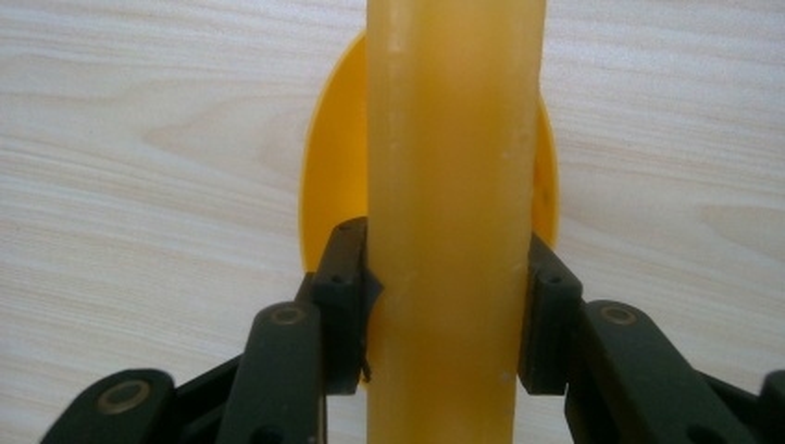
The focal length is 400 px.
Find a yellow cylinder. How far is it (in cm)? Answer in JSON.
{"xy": [454, 49], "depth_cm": 6.5}
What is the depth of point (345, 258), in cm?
8.4
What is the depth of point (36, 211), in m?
0.202
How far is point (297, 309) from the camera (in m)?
0.072
